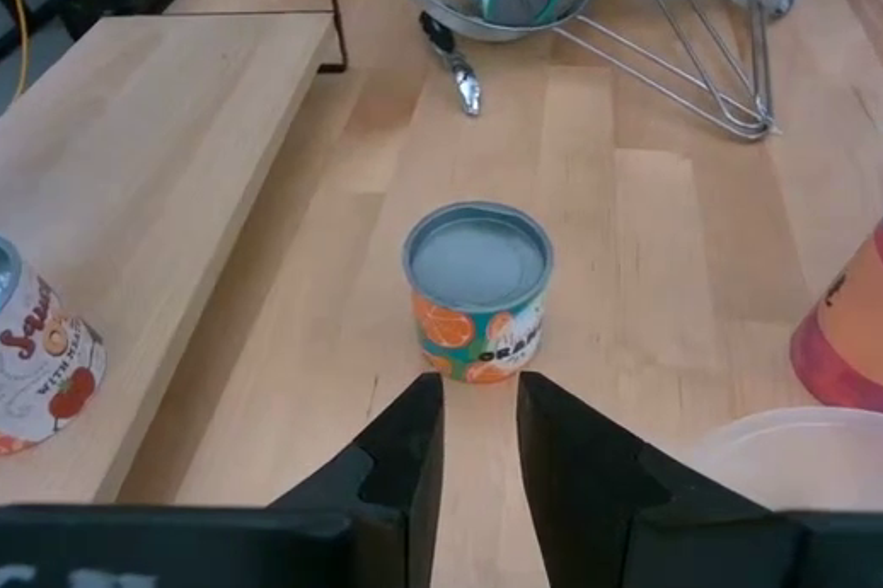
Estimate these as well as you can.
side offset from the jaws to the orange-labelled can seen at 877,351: Right by 0.164 metres.
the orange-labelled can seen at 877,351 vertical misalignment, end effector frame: Down by 0.037 metres.
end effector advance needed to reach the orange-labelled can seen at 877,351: 0.095 metres.
